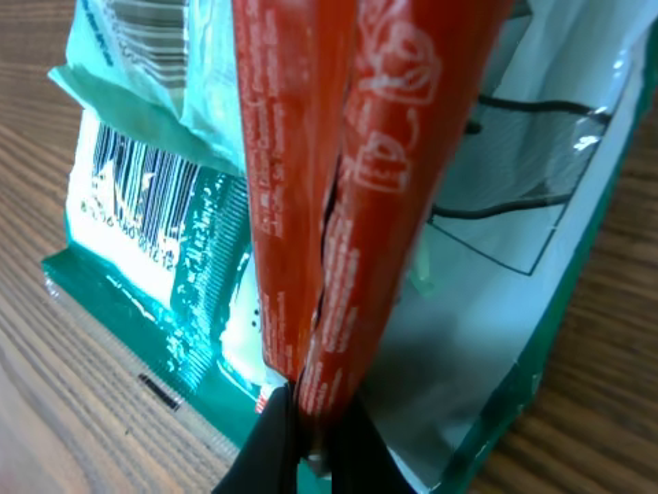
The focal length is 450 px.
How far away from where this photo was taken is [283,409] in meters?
0.080

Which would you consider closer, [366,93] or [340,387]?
[366,93]

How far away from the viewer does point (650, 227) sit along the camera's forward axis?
7.0cm

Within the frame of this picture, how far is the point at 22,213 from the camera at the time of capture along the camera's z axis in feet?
0.609

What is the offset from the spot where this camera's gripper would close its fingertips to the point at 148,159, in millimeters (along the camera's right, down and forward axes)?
(-45, -58, 22)

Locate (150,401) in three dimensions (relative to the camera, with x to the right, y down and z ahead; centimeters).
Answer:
(-6.1, 5.2, 14.9)

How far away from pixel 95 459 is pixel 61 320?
0.057 metres

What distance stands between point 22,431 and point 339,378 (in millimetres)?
215

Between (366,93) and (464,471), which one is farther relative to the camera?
(464,471)

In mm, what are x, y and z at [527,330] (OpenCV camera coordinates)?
(35, 15, 79)

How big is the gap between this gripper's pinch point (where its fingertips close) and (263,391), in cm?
2.0

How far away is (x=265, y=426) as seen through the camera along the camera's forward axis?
7.3 cm

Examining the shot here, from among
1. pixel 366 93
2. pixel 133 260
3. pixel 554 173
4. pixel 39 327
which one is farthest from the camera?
pixel 39 327

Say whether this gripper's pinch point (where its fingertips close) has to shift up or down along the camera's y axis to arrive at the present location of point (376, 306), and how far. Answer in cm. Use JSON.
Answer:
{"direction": "up", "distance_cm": 2.6}

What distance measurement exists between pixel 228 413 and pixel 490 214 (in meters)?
0.085

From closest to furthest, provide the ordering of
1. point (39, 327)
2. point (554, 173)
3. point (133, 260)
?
point (554, 173)
point (133, 260)
point (39, 327)

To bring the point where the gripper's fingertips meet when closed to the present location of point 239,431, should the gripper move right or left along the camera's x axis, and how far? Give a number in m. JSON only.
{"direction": "left", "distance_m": 0.021}

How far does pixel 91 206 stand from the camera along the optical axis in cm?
13.6

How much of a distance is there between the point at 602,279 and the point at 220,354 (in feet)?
0.291

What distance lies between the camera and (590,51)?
6.7 cm

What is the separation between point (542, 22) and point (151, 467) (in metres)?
0.169

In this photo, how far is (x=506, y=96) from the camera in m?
0.074

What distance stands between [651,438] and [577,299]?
0.024 m

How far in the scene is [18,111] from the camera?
178 mm

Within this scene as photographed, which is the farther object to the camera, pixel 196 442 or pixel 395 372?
pixel 196 442

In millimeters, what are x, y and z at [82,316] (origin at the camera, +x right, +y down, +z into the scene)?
(-94, 27, 167)

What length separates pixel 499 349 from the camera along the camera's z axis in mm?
82
